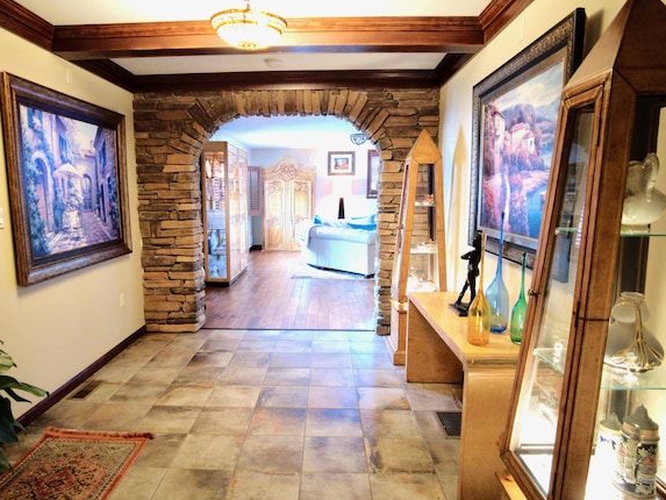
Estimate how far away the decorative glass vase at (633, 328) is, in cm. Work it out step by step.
Edges: (634, 292), (634, 372)
True span ≈ 20.4 cm
Span in the image = 372 - 292 = 80 px
Focal length ≈ 460 px
Distance = focal length × true span / span in the image = 460 × 20.4 / 80 = 117.3 cm
